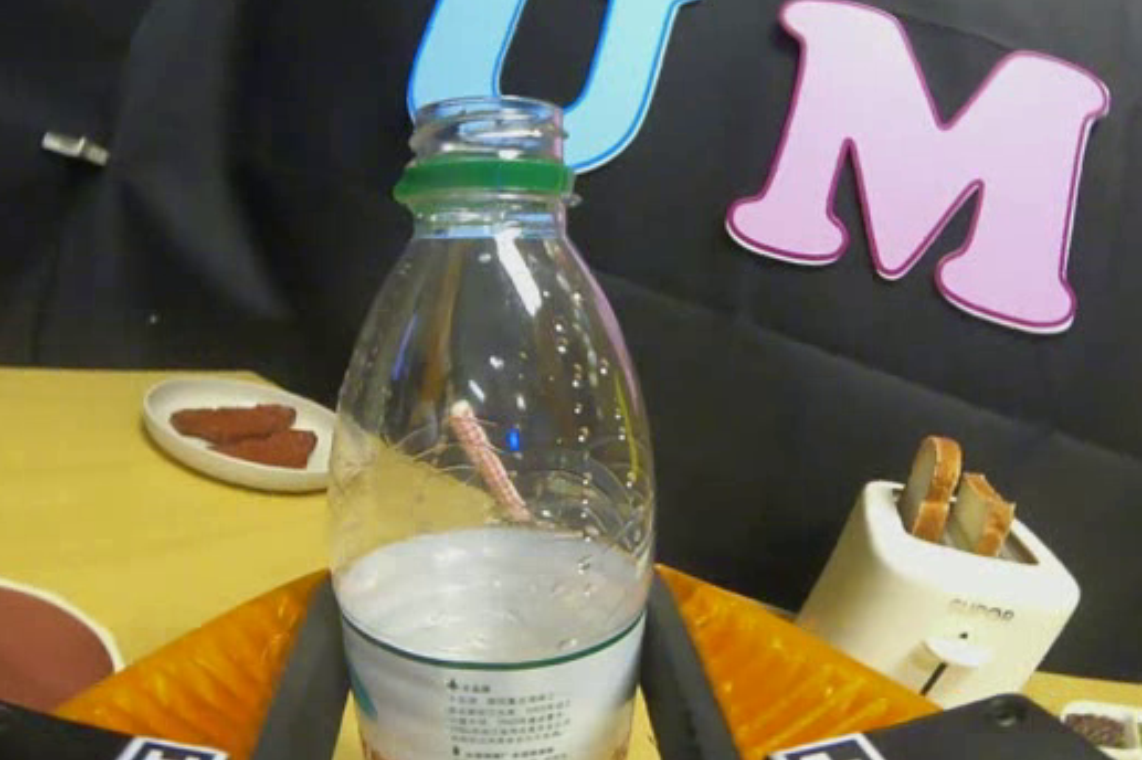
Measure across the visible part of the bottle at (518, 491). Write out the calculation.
Real span ≈ 5.4 cm
Opposite edges: (330, 491), (652, 491)
Span in pixels = 652 − 330 = 322 px
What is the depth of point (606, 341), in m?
0.118
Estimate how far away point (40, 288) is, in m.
1.002
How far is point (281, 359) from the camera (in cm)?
88.3
